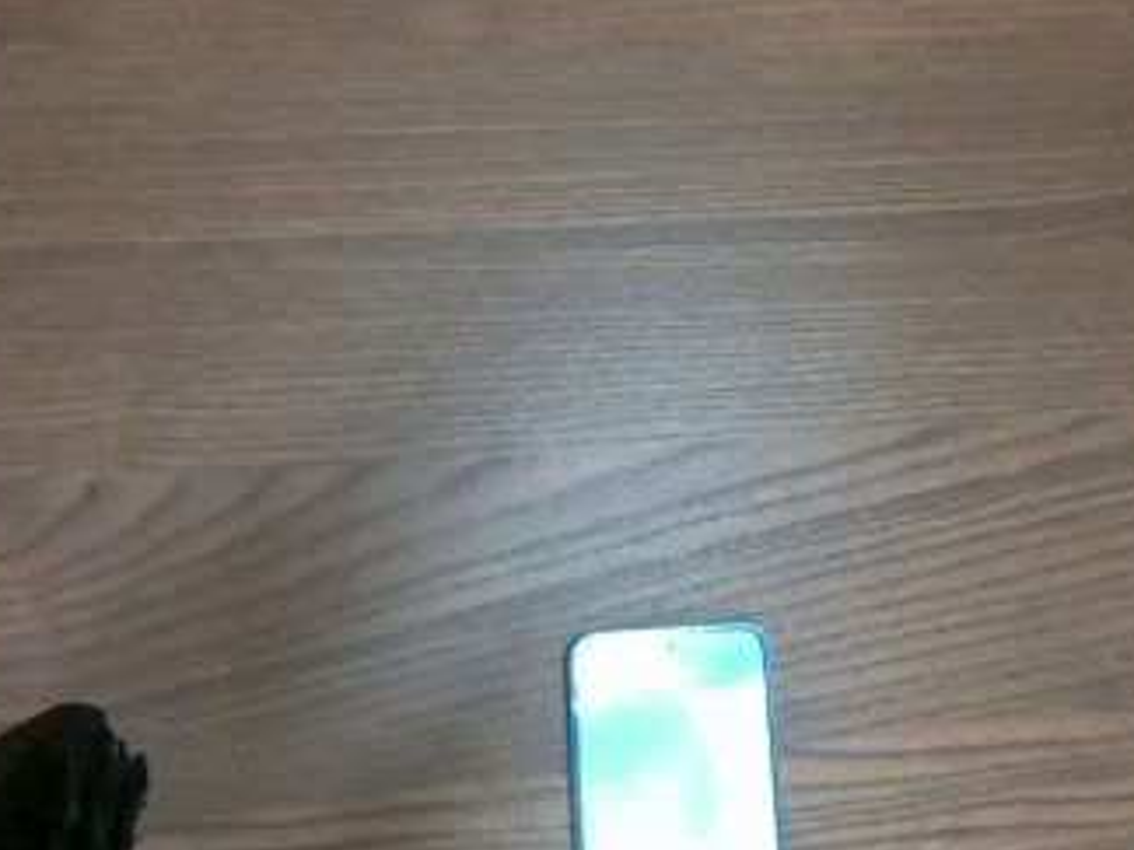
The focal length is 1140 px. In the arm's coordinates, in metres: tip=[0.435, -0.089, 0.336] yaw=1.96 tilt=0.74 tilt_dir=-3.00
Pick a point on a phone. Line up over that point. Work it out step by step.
Phone: pixel (673, 767)
Going straight down, the gripper lands at: (475, 687)
Gap right in the picture ≈ 0.074 m
Gap up in the picture ≈ -0.028 m
Picture right, in the arm's axes = (cos(yaw), sin(yaw)) = (cos(1.96), sin(1.96)) = (-0.379, 0.925)
Picture up, in the arm's axes = (-sin(yaw), cos(yaw)) = (-0.925, -0.379)
Move = gap right × picture right + gap up × picture up = 0.074 × (-0.379, 0.925) + (-0.028) × (-0.925, -0.379) = (-0.002, 0.079) m
Goal = tip + move = (0.435, -0.089) + (-0.002, 0.079) = (0.433, -0.010) m
Distance to move = √((-0.002)² + 0.079²) = 0.079 m
Lined up before moving (within 0.02 m)? 0.079 ≥ 0.02, so no
